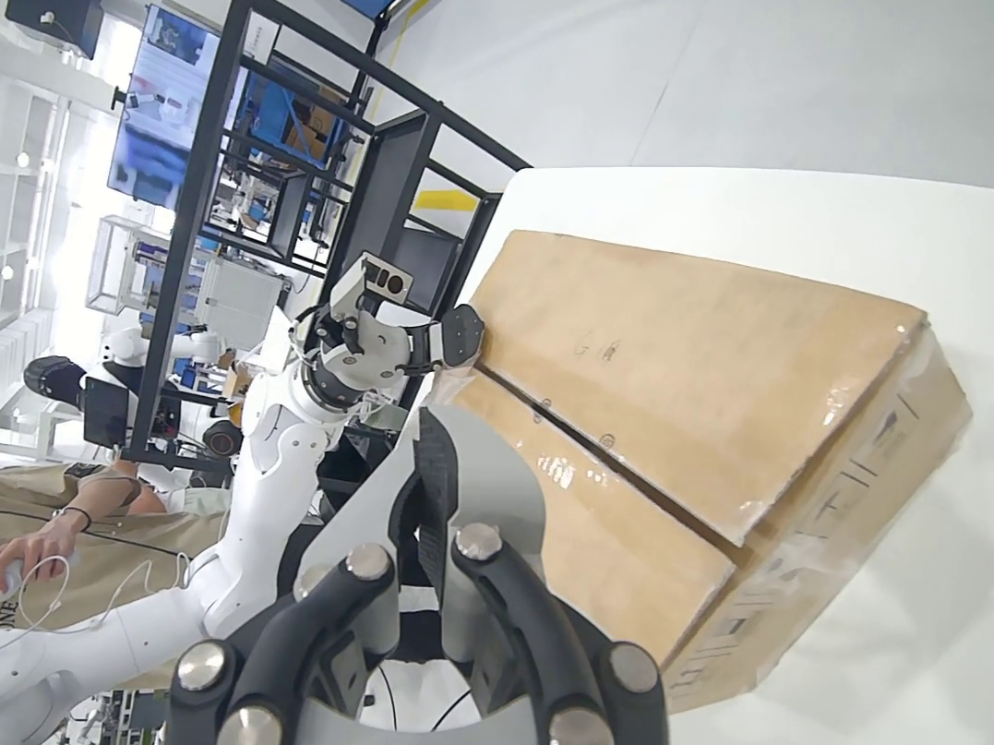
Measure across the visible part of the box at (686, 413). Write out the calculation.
True size: about 34.6 cm
Endpoints: (502, 252), (860, 565)
Apparent size = sqrt((860 - 502)^2 + (565 - 252)^2) = 476 px
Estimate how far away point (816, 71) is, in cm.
86.5
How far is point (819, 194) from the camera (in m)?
0.331
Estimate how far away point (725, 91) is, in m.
1.014
